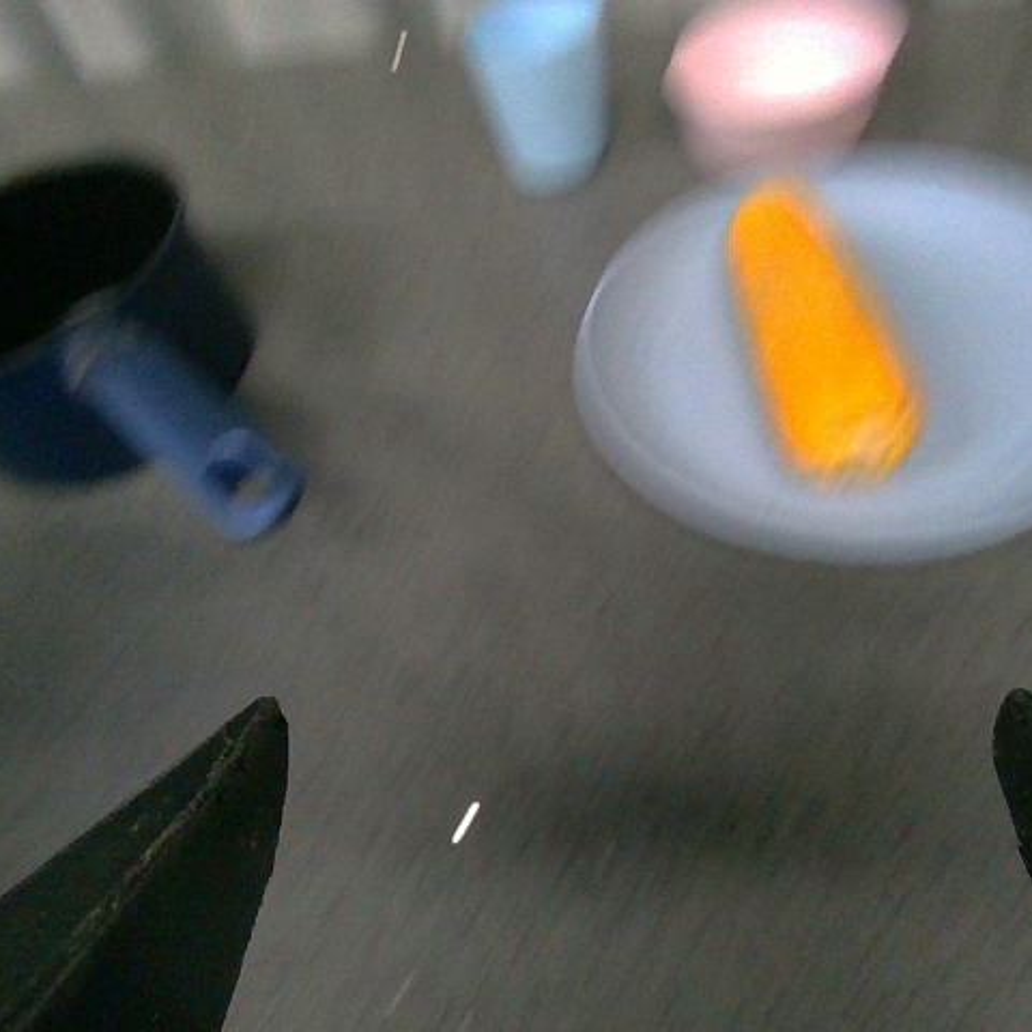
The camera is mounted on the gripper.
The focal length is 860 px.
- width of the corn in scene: 4.9cm
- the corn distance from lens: 30.2cm
